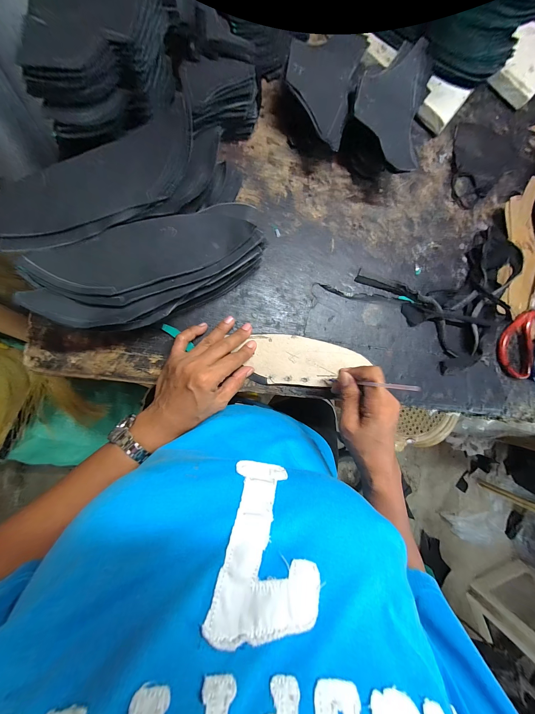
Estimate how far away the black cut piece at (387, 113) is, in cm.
30.7
